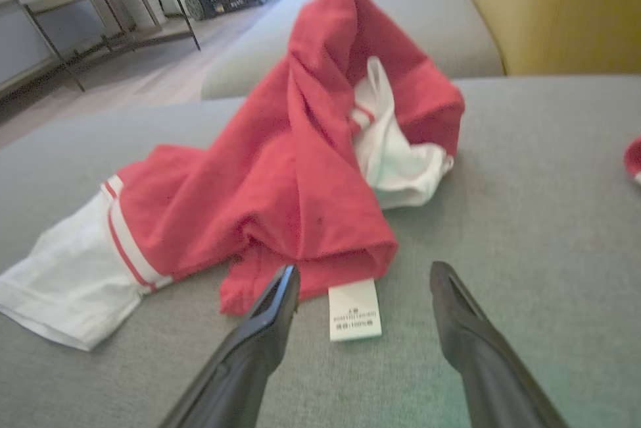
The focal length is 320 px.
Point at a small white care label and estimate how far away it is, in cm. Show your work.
Position in the image: (354, 305)
Endpoints: (329, 313), (378, 307)
Apparent span = √((378 − 329)² + (313 − 307)²) = 49 px
Actual span ≈ 2.6 cm
Distance from the camera = focal length × actual span / apparent span = 320 × 2.6 / 49 = 17.0 cm
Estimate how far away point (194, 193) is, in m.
0.192
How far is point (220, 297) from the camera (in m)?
0.178
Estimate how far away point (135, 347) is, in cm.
18.2
